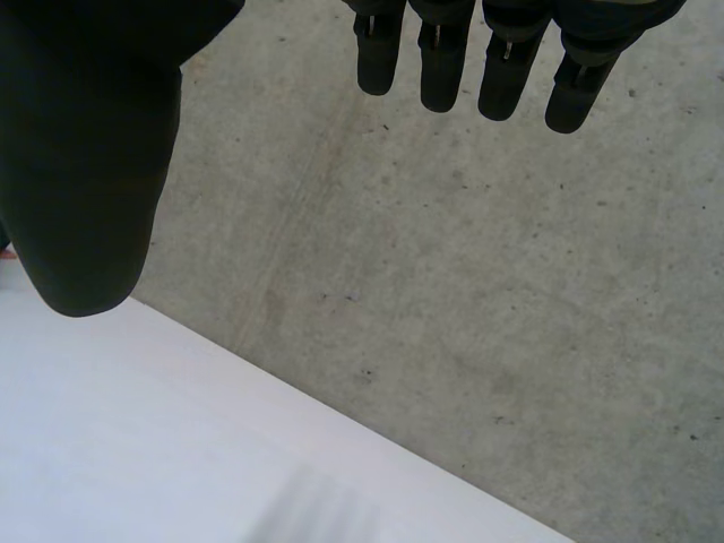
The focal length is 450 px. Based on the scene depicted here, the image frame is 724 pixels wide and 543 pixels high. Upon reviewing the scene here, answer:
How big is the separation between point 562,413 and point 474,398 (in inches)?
4.84

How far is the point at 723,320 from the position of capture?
583 millimetres

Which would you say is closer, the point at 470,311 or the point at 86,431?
the point at 86,431

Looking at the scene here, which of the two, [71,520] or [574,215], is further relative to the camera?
[574,215]

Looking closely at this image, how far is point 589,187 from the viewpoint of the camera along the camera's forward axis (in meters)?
0.611

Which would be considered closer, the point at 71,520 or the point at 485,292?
the point at 71,520

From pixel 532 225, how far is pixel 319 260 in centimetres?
31.6

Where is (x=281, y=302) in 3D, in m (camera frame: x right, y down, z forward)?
(-0.122, 0.055, 0.709)

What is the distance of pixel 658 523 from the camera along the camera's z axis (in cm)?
60.8

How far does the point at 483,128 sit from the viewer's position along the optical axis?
0.636 meters

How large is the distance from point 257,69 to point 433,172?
0.325 meters

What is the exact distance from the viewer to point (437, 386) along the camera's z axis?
663 millimetres

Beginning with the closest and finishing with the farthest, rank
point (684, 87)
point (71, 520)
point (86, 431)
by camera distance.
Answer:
point (71, 520)
point (86, 431)
point (684, 87)

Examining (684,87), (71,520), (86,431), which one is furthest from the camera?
(684,87)

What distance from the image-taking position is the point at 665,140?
58.9 cm

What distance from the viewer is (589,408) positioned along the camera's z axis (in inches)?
24.44

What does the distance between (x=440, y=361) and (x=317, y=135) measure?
0.391 meters

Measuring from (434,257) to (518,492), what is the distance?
0.364 m

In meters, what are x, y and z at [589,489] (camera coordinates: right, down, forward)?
(0.328, 0.314, 0.625)

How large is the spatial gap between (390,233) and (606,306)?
0.318 m

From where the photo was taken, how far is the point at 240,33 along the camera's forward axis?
70.5 centimetres

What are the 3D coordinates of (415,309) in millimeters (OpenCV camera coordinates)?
(86, 62, 666)

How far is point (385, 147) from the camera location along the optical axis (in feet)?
2.186
